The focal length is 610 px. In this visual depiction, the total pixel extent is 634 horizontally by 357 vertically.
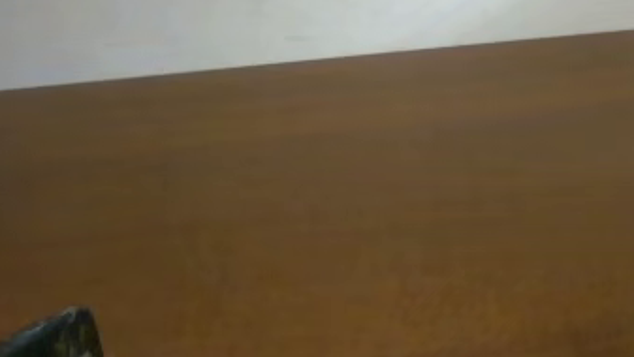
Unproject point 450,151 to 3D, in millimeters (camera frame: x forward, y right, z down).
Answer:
(450, 101, -20)

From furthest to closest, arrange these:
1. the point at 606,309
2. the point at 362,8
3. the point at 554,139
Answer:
the point at 362,8, the point at 554,139, the point at 606,309

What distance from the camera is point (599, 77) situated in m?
0.51

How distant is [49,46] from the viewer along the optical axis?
0.64 meters

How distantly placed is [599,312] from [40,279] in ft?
1.07

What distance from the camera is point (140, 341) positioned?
34.6 cm

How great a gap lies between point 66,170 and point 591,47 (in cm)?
48.2

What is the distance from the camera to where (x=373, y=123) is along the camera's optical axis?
50.2cm

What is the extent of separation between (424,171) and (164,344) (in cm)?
20.3

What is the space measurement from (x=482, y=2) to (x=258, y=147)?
27.2cm

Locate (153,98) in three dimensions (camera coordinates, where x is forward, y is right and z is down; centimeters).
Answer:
(60.2, -15.2, -7.7)

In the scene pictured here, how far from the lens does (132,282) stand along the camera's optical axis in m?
0.39

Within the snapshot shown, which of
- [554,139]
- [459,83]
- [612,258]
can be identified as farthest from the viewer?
[459,83]

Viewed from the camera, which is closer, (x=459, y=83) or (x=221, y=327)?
(x=221, y=327)

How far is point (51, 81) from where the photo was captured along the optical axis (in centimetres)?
65.9

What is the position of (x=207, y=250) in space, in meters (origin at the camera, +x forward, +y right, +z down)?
(0.399, -0.066, 0.044)

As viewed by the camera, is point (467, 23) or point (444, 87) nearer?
point (444, 87)

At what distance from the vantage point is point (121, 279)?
0.39m

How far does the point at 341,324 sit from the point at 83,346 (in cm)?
24.4

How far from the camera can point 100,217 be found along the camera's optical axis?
1.473ft

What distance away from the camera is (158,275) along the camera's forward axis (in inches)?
15.26

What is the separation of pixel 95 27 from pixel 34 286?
0.31 m

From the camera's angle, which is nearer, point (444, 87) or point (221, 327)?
point (221, 327)
